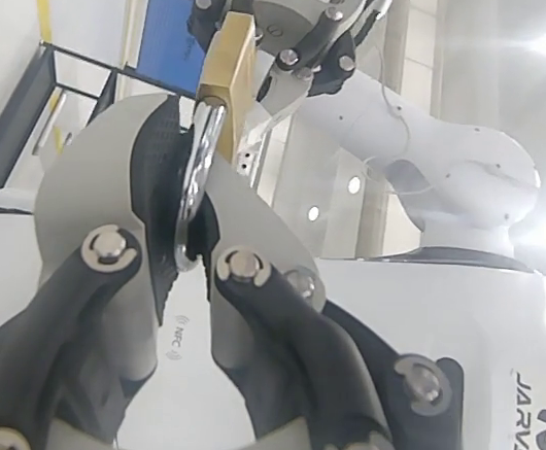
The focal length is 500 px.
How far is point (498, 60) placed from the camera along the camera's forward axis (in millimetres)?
5378

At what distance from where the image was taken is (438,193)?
0.585 metres

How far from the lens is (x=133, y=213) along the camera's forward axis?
97mm

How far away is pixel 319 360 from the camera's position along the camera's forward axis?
8.1cm

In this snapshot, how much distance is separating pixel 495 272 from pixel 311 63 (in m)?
0.354

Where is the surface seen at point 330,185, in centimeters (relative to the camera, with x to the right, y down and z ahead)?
(60.5, -42.5, 543.6)

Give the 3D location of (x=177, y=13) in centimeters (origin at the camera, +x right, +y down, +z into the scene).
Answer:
(-79.6, -180.1, 397.5)

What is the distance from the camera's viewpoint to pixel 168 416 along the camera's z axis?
450 millimetres

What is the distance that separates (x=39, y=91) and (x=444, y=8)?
4.951 meters

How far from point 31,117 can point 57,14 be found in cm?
54.1

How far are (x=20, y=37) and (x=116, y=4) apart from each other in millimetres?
1735

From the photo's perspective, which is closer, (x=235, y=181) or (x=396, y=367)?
(x=396, y=367)

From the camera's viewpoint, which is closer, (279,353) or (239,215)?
(279,353)

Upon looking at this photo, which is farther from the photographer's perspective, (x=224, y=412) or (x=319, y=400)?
(x=224, y=412)

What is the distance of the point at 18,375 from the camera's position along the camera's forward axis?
2.76 inches

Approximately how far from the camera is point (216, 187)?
0.115 m

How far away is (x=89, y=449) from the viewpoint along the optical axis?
65 millimetres

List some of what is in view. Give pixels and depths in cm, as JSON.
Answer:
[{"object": "curved steel shackle", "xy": [195, 159], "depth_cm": 11.3}]
